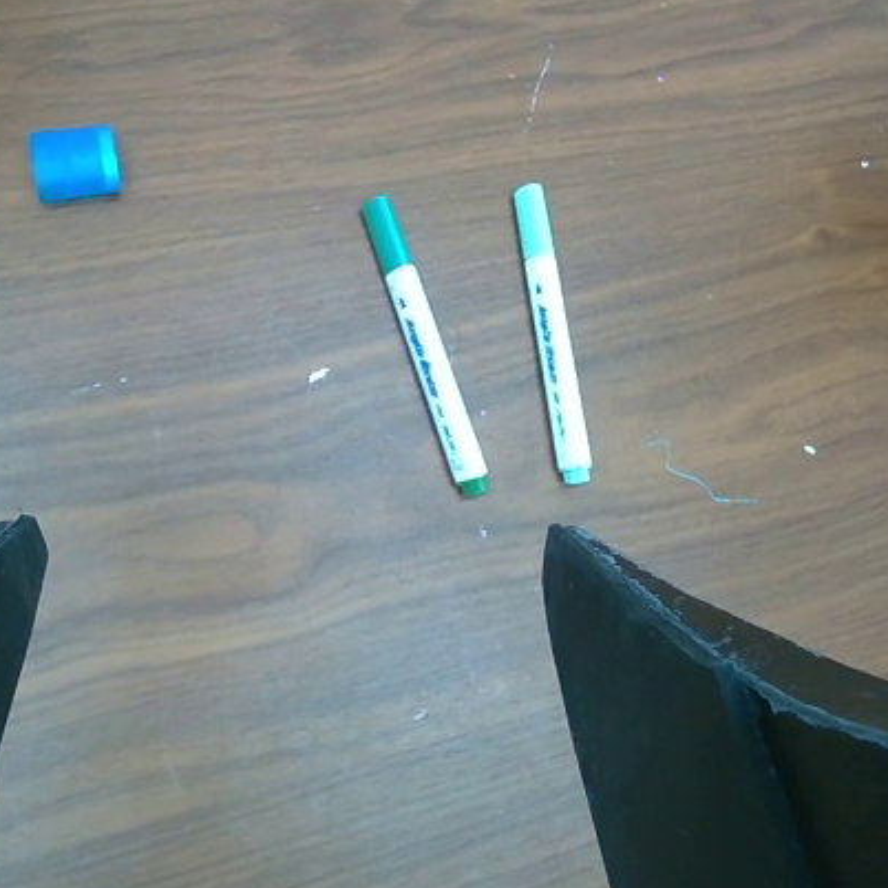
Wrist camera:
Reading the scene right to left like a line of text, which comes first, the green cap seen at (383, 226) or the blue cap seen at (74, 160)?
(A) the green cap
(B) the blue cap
A
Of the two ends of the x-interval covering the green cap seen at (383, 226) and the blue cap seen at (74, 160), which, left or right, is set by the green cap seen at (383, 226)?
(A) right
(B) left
A
